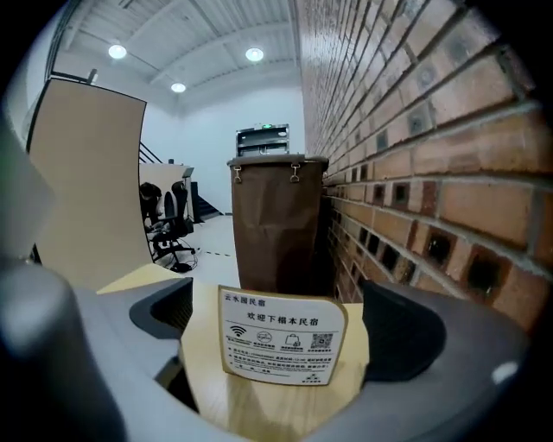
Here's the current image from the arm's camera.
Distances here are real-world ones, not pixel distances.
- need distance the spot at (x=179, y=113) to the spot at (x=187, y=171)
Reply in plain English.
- The 3D distance between the spot at (x=179, y=113) and the spot at (x=187, y=171) comes to 3.86 m.
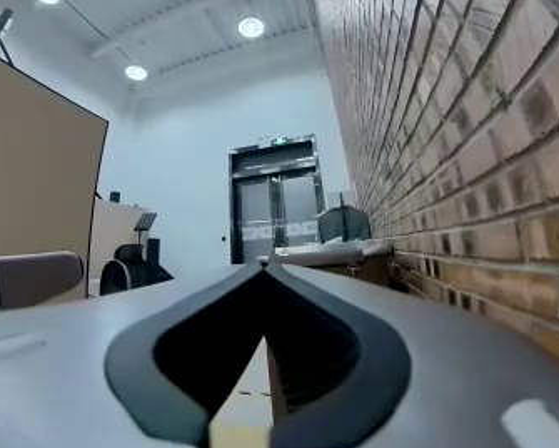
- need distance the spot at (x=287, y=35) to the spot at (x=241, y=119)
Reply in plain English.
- The 3D distance between the spot at (x=287, y=35) and the spot at (x=241, y=119) comes to 2.53 m.
